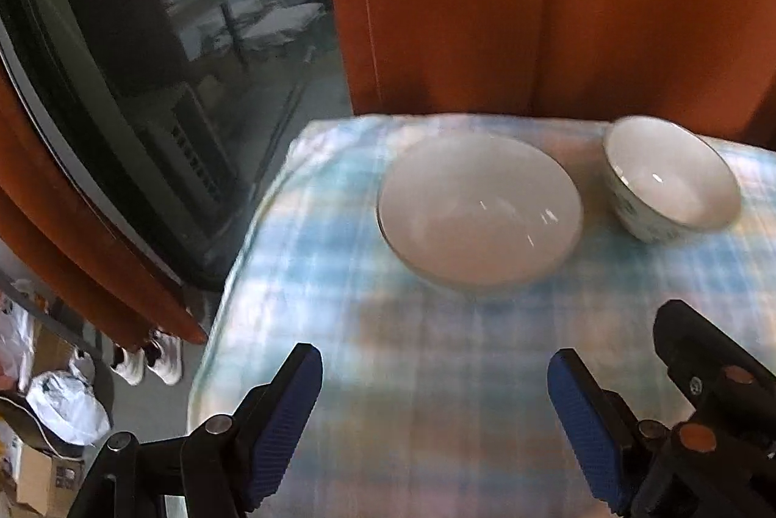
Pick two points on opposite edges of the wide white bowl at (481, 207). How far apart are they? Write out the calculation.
Physical size ≈ 12.6 cm
Edge pixels: (376, 211), (584, 211)
Size in pixels = 584 - 376 = 208 px
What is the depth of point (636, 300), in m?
0.254
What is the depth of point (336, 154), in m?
0.352
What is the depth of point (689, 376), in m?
0.073
